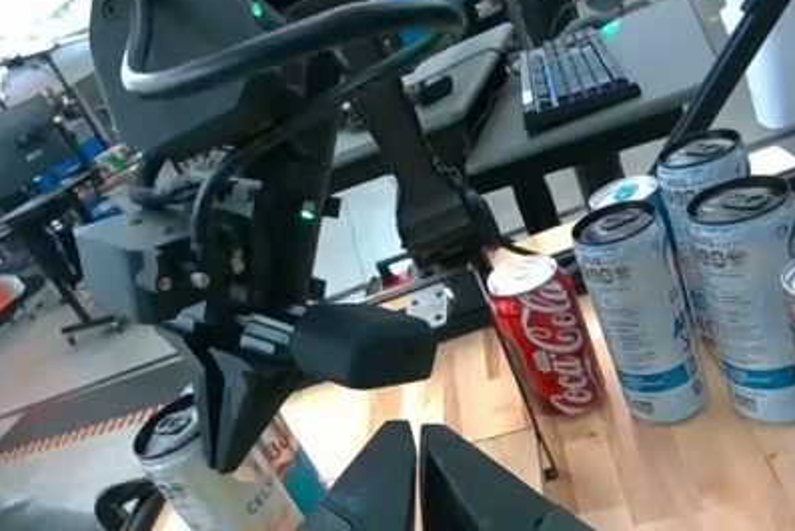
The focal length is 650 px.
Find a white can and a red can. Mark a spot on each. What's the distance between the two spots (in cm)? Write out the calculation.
White can: pixel (743, 213), depth ≈ 36.4 cm
Red can: pixel (539, 319), depth ≈ 47.1 cm
Offset in the image plane ≈ 10.3 cm
Depth offset = 47.1 - 36.4 = 10.7 cm
Distance = √(offset in the image plane² + depth offset²) = √(10.3² + 10.7²) = 14.9 cm
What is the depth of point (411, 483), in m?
0.08
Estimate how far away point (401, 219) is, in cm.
62.7
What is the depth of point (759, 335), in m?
0.39
